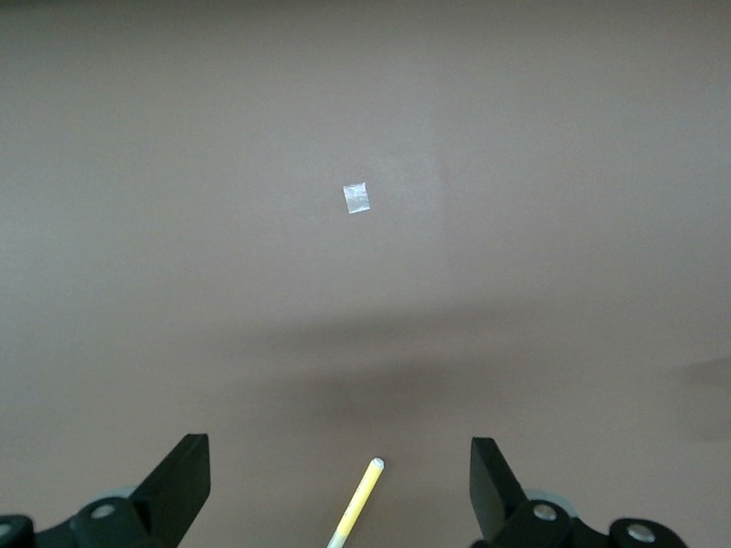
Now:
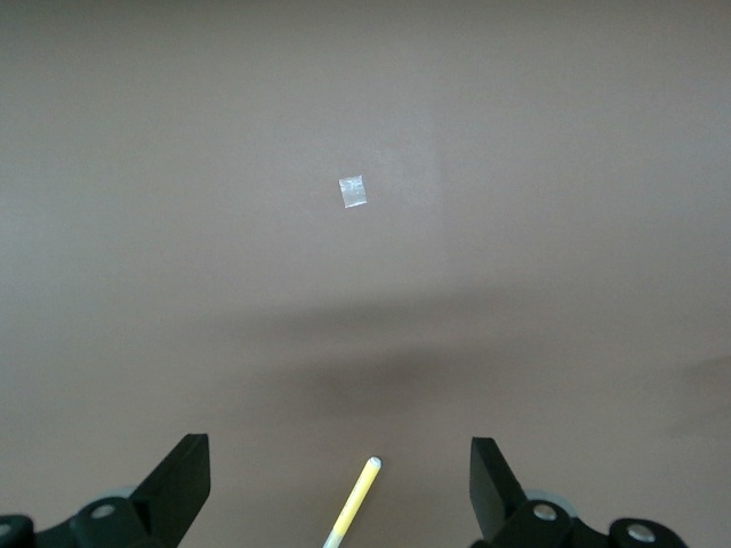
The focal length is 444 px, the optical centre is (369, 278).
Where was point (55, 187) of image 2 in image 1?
[69, 194]
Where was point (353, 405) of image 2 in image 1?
[356, 407]
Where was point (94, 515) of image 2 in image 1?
on the gripper
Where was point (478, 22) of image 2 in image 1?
[476, 35]
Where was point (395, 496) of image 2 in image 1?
[398, 497]
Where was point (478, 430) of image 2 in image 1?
[479, 432]
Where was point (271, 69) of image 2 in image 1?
[278, 80]
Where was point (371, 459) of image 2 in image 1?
[374, 460]
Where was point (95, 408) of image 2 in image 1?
[104, 409]
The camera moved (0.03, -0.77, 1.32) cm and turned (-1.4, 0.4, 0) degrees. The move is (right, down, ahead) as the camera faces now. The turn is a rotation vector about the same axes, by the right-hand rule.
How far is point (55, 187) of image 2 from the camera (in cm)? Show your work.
Match in image 1: (69, 194)
Lens distortion: small
Without the rotation = (69, 194) rotated by (1.4, -0.4, 0) degrees = (63, 182)
Disparity in x = 63 - 55 = 8 px, too small to triangulate
Depth ≈ 47.1 cm
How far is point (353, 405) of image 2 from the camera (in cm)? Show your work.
Match in image 1: (356, 407)
Lens distortion: small
Without the rotation = (356, 407) rotated by (1.4, -0.4, 0) degrees = (353, 395)
Disparity in y = 395 - 405 = -10 px
Pixels from centre = 395 - 278 = 117 px
Depth = (focal length * move down - pixels from centre * move ahead) / disparity = (444 * (-0.77) - 117 * 1.32) / (-10) = (-341.88 - 154.44) / (-10) = -496.32 / (-10) = 49.6 cm
